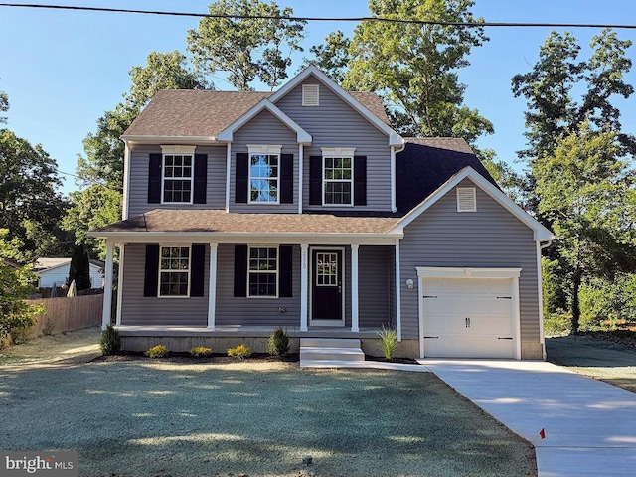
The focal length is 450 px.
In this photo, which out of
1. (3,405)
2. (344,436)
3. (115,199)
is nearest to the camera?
(344,436)

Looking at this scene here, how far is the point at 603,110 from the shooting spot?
3209 centimetres

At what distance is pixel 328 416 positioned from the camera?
607 centimetres

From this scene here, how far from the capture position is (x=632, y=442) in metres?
5.33

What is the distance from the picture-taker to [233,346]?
1125 centimetres

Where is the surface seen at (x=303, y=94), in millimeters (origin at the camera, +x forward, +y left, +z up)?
(13633, 435, 4332)

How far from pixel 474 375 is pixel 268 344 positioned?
4.79 meters

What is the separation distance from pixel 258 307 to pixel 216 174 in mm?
4107

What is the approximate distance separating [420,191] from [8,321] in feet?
39.7

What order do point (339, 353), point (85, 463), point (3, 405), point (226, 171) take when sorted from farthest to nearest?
point (226, 171) > point (339, 353) > point (3, 405) > point (85, 463)

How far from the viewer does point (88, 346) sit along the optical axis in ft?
43.3

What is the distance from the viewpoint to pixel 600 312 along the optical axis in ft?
62.4

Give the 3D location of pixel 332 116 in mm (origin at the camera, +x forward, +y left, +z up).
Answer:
(13508, -431, 3639)

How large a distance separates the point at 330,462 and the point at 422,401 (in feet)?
9.55

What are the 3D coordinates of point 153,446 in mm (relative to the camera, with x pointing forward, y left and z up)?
(4824, 1756, -2222)

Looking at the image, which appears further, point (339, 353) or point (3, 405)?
point (339, 353)

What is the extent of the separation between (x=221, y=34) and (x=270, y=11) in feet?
12.7

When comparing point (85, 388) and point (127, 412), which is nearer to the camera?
point (127, 412)

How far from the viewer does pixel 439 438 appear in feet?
17.4

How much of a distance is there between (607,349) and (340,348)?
870 cm

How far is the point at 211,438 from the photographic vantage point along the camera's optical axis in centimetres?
511

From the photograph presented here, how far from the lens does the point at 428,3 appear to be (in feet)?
79.5

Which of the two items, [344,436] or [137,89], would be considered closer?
[344,436]
